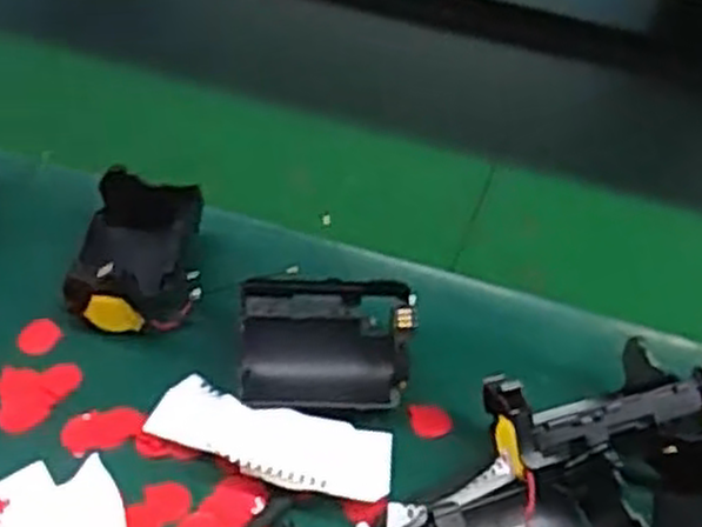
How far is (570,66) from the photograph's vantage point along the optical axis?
0.647 metres

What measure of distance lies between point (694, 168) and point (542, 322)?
0.284 metres

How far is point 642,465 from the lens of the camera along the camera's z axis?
0.363 metres

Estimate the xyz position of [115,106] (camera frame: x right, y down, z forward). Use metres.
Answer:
(-0.166, -0.111, 0.665)

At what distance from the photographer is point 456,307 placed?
422 mm

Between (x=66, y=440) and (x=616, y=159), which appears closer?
(x=66, y=440)

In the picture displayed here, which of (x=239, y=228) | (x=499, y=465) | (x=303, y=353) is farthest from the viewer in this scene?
(x=239, y=228)

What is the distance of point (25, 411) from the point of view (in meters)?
0.374

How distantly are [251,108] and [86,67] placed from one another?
0.116m

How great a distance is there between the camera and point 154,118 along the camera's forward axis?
2.184 ft

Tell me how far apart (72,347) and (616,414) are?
0.226m

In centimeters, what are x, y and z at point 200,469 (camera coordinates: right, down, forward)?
(-5.7, 7.8, 35.6)

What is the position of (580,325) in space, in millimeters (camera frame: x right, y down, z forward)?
(102, 27, 409)

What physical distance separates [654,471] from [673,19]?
407 mm

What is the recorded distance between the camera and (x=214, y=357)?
1.284ft

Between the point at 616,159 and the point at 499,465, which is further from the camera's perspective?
the point at 616,159

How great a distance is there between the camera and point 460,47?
669mm

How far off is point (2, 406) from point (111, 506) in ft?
0.228

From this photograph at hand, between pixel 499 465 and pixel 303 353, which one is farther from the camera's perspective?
pixel 303 353

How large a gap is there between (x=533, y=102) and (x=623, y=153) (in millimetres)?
73

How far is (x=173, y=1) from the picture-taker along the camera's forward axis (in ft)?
2.376

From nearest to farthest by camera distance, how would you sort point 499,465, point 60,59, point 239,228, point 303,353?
point 499,465
point 303,353
point 239,228
point 60,59

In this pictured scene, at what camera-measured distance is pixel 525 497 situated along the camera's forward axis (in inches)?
13.36
